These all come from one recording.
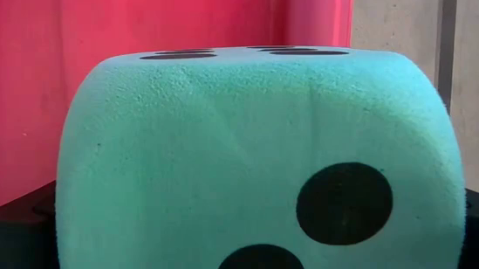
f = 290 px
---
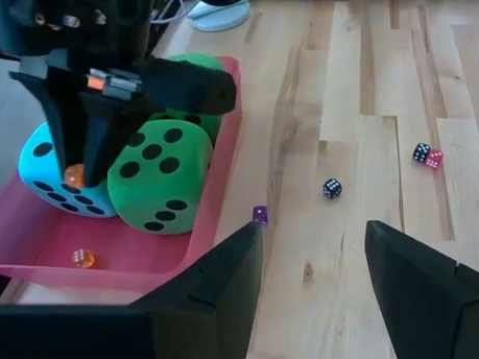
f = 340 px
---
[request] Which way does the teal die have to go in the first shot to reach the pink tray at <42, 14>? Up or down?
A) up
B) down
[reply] A
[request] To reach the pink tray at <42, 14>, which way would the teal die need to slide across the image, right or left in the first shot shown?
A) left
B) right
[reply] A
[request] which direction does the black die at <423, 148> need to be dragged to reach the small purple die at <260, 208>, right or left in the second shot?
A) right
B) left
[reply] B
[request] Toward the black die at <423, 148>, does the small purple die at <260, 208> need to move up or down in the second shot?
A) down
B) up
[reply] B
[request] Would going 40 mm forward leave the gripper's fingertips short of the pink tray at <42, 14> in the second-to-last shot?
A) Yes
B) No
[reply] A
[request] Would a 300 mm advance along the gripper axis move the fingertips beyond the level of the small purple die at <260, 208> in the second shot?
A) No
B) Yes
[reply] B
